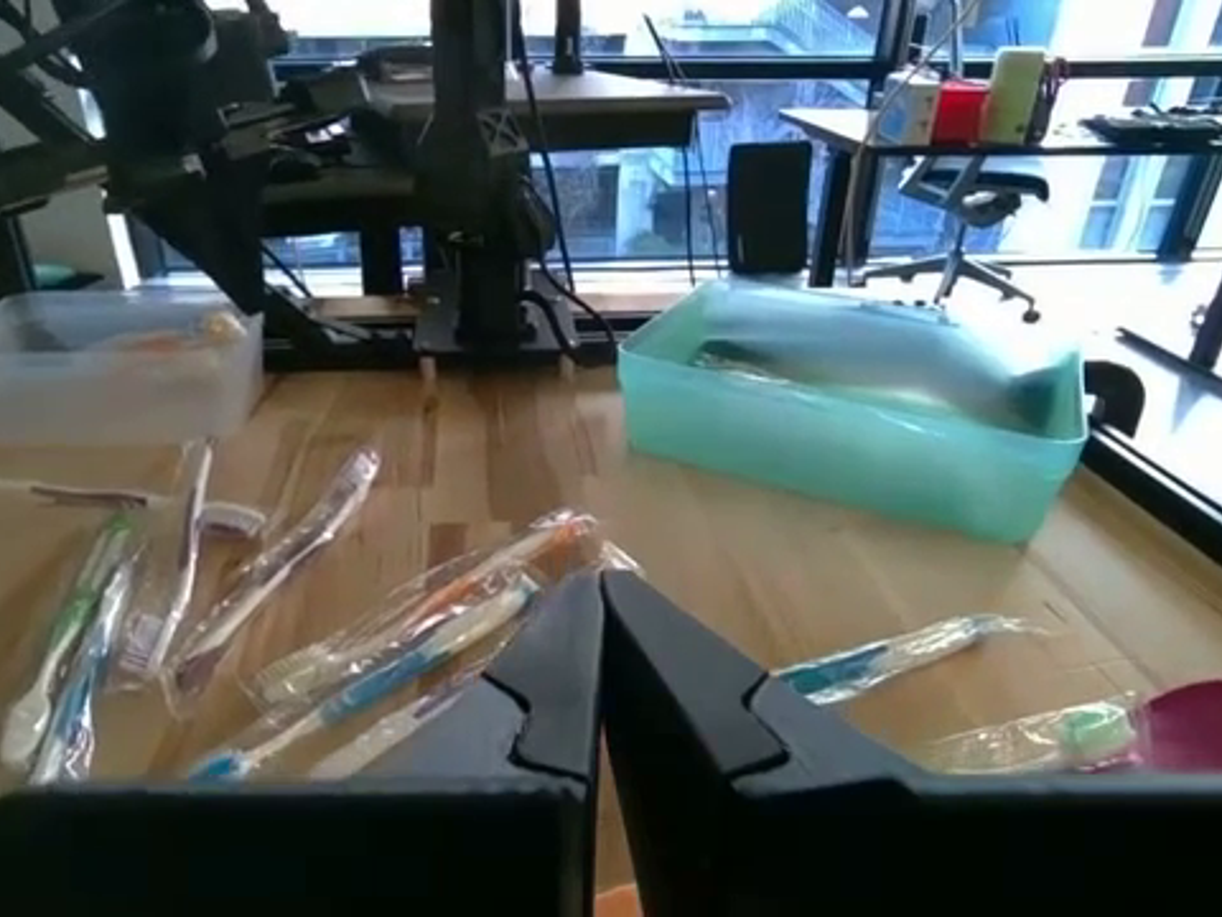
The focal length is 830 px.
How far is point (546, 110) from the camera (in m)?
1.103
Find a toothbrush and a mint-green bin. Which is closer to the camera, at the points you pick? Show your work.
Toothbrush: pixel (31, 711), depth ~ 31.4 cm
Mint-green bin: pixel (846, 429), depth ~ 44.9 cm
Depths: 31.4 < 44.9
Answer: toothbrush
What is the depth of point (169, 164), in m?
0.365
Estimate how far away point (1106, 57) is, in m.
3.320
